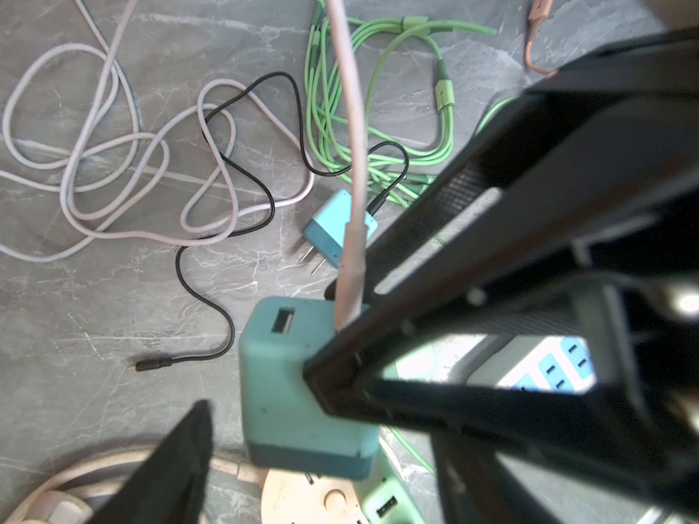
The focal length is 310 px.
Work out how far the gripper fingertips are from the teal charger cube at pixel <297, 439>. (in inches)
0.4

